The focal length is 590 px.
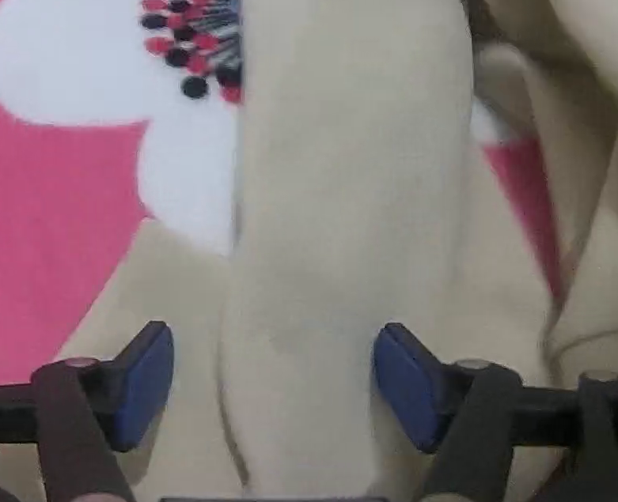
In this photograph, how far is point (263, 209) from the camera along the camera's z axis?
15.8 centimetres

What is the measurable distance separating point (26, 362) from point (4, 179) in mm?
62

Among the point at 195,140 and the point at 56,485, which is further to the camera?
the point at 195,140

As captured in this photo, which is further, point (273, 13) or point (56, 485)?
point (273, 13)

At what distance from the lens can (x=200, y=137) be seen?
0.193 metres

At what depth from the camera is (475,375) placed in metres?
0.098

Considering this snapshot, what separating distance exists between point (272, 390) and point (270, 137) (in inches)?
2.81

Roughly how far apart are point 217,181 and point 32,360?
0.261 ft

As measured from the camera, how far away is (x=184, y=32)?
21.6 centimetres

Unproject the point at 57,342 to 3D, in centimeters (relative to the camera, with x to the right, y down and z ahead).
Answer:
(-6.8, 2.6, 15.0)

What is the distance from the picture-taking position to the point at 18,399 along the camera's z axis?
0.291 ft

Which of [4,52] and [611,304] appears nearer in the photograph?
[611,304]

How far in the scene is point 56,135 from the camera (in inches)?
7.12

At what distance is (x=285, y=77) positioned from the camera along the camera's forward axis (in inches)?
6.94

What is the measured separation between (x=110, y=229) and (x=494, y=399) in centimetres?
12.3

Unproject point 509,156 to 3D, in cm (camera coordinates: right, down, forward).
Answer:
(7.3, -3.3, 20.4)

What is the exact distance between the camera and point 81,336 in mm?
151

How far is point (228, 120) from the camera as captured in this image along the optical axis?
199 mm

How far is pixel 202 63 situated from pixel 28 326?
0.377 ft

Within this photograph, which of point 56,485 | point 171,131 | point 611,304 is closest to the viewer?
point 56,485

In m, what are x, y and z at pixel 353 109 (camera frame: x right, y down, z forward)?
(0.013, -0.042, 0.171)

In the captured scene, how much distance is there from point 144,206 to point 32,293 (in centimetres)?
4.4

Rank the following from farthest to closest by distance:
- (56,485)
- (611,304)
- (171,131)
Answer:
(171,131), (611,304), (56,485)
